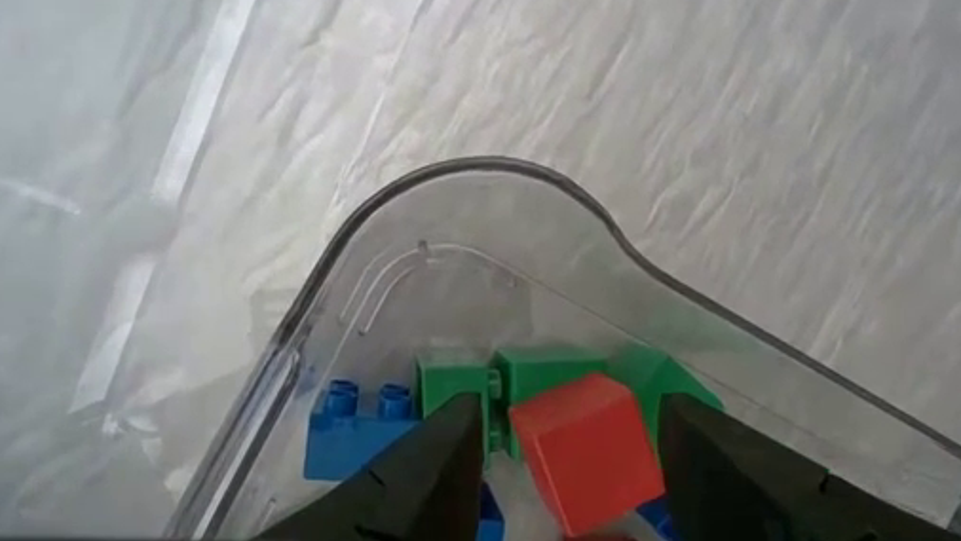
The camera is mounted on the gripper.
Prompt: Is the red cube seen at <580, 426> small enough across to fit a 2.3 cm opening?
Response: No

Prompt: Compute the depth of the red cube seen at <580, 426> in camera coordinates. Reply in plain English.
Response: It's roughly 17.0 cm from the lens.

Prompt: Tell me how far into the scene the blue block seen at <352, 435> sits, measured from the camera. Reply in plain English.
Response: I'd estimate 17.5 cm.

